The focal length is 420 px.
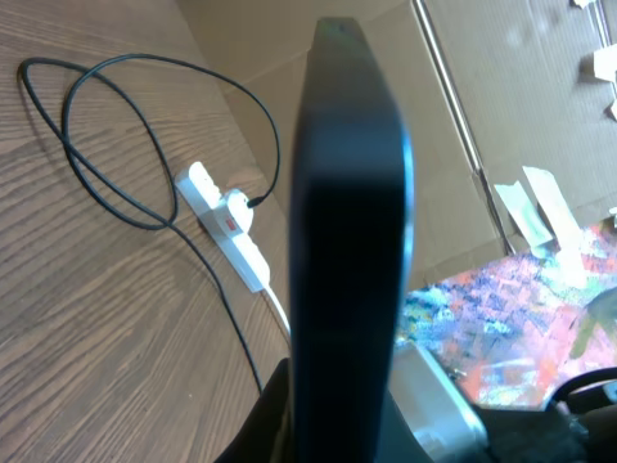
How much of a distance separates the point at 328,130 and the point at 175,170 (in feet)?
1.771

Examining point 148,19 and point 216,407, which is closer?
point 216,407

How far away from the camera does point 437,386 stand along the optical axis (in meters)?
0.149

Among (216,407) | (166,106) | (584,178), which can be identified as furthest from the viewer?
(584,178)

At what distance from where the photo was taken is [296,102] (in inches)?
35.67

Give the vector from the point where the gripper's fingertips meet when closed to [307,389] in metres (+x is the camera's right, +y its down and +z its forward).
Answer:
(0.000, -0.014, -0.043)

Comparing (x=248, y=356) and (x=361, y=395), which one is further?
(x=248, y=356)

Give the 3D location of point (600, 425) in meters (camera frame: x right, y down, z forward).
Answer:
(0.128, 0.084, 0.179)

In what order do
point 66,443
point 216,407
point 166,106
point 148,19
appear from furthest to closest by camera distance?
point 148,19 > point 166,106 > point 216,407 > point 66,443

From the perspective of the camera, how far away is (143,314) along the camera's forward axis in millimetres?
378

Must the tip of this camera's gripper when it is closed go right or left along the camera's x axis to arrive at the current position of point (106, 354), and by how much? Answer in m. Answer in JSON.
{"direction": "left", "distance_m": 0.155}

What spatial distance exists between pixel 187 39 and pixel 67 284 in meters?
0.667

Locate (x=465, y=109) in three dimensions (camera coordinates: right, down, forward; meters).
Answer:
(0.333, -0.257, 0.878)

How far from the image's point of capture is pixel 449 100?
0.874 metres

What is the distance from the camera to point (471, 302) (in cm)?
103.1

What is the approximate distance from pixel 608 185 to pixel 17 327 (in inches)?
42.33

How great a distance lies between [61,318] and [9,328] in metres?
0.039

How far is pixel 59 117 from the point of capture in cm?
38.0

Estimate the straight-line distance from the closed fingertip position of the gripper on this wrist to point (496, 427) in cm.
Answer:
8.4

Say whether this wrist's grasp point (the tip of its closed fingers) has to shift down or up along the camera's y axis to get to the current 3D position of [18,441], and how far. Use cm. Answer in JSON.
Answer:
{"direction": "down", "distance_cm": 8.5}

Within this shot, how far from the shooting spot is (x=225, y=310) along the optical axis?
20.60 inches

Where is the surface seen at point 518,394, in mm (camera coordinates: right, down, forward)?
(561, 434, 1100)

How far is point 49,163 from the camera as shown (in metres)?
0.345

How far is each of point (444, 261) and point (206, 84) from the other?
2.149 feet

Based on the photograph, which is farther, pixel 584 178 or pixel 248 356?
pixel 584 178

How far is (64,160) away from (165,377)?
20.9 cm

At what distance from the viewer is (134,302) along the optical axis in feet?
1.225
